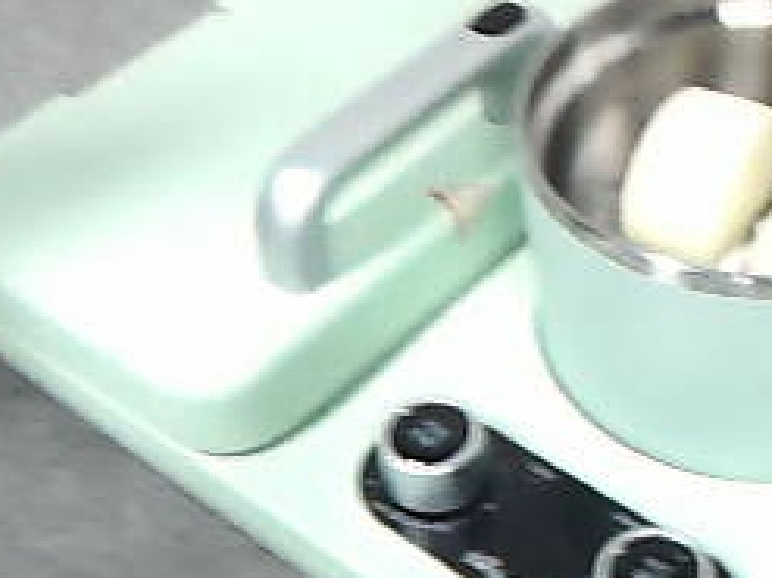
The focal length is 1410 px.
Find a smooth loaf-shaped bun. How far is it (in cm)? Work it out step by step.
Location: (707, 157)
Edge pixels: (635, 153), (771, 198)
Span in pixels = √((771 − 635)² + (198 − 153)²) = 143 px
Real span ≈ 4.6 cm
Distance from the camera = focal length × real span / span in pixels = 1410 × 4.6 / 143 = 45.4 cm
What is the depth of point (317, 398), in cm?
46.0
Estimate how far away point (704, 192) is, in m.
0.44
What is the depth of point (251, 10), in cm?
57.1
